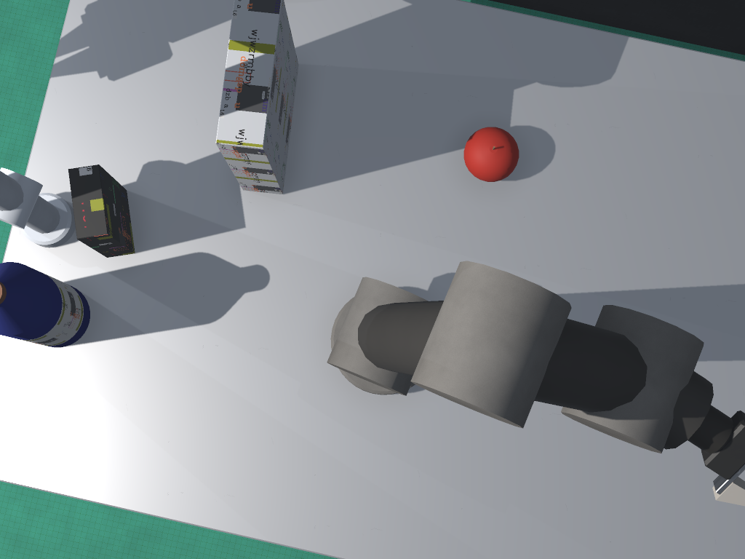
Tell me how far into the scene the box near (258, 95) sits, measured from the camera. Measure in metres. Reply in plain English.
The depth is 1.48 m.

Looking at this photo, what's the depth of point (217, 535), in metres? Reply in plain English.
2.61 m from the camera.

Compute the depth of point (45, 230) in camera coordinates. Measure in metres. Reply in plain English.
Roughly 1.71 m.

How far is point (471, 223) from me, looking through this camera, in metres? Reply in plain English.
1.76 m, roughly.

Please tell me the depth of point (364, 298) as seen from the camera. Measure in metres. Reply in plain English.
That's 1.60 m.

